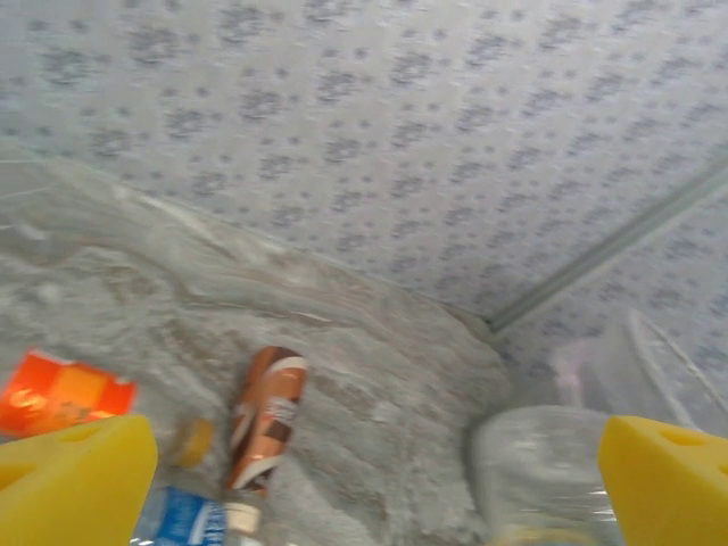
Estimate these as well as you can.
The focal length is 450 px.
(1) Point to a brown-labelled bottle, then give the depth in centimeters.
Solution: (264, 415), 40 centimeters
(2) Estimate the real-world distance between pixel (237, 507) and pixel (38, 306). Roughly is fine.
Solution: 24 centimeters.
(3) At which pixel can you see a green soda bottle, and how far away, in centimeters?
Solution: No green soda bottle in view.
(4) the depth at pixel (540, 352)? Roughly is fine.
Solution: 89 centimeters.
